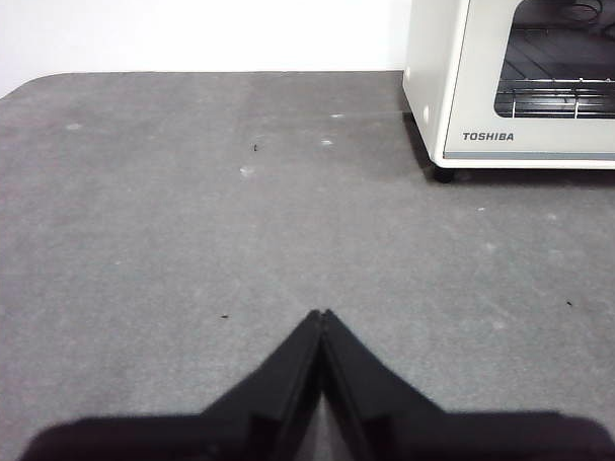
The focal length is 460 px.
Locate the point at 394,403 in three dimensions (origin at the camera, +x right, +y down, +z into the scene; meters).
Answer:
(0.015, 0.030, 0.080)

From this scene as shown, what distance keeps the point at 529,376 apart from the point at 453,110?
20.8 cm

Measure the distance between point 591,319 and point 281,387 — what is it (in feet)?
0.85

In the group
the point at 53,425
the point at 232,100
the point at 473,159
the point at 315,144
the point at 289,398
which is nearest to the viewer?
the point at 289,398

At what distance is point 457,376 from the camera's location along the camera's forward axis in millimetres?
244

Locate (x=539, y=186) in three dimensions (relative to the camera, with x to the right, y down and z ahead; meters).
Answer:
(0.207, -0.039, 0.407)

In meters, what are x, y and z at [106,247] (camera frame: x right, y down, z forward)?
(-0.145, 0.013, 0.339)

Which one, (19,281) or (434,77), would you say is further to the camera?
(434,77)

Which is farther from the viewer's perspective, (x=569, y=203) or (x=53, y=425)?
(x=569, y=203)

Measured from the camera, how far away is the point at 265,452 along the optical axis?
0.06 metres

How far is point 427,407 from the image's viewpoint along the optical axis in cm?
7.9

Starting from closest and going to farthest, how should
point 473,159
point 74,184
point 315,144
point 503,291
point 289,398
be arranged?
point 289,398
point 503,291
point 473,159
point 74,184
point 315,144

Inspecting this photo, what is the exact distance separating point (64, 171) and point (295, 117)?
0.25 meters

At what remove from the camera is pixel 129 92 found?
0.62m

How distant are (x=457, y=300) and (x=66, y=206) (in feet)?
1.03

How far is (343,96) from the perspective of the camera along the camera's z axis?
23.84 inches

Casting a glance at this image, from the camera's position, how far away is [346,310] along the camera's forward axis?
11.20 inches

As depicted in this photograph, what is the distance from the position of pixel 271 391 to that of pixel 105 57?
0.73 metres

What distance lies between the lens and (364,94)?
61.3 cm

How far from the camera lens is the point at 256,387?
0.09 meters

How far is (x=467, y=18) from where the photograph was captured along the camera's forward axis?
12.63 inches

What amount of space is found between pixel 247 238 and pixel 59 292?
0.13 meters

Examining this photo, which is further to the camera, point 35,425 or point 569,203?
point 569,203
